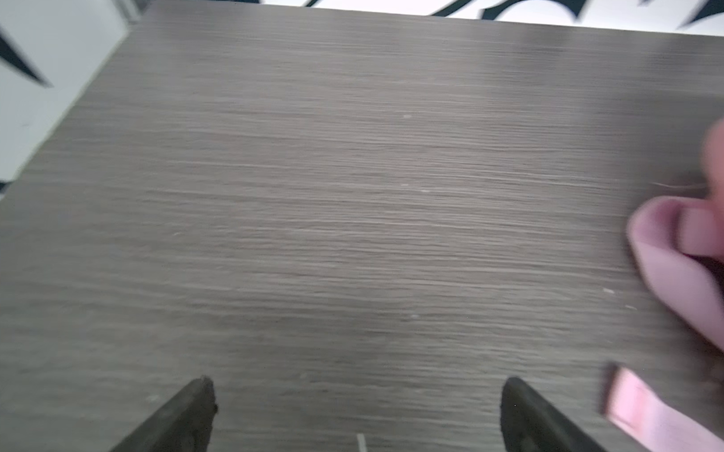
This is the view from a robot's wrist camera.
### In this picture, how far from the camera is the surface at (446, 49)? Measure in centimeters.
32.3cm.

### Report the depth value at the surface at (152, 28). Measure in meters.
0.318m.

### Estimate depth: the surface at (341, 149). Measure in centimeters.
23.0cm.

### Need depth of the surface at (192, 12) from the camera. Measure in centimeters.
34.0cm.

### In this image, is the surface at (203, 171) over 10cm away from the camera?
Yes.

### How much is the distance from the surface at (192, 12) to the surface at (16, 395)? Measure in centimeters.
37.0cm.

